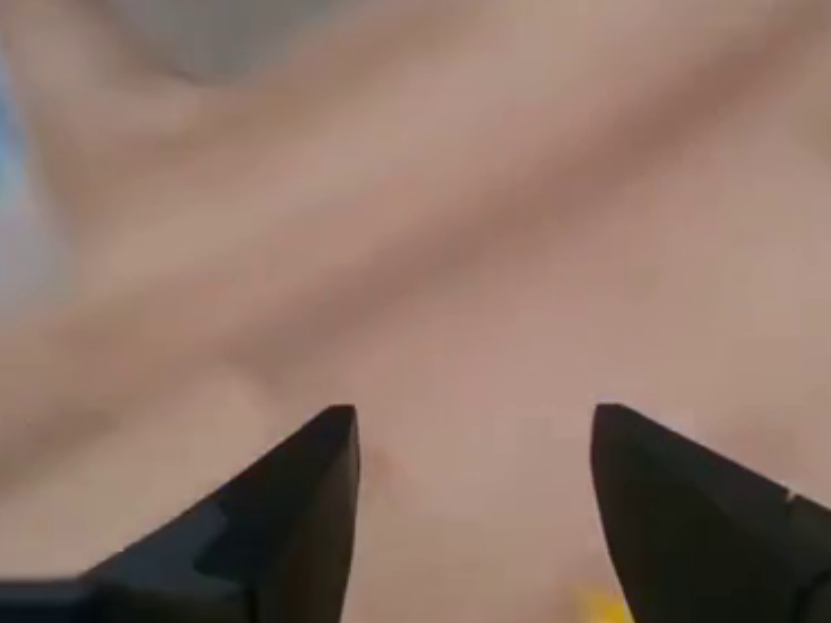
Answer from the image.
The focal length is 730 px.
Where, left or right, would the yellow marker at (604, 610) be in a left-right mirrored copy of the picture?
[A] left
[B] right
A
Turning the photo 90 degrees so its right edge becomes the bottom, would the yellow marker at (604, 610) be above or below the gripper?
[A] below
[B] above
A
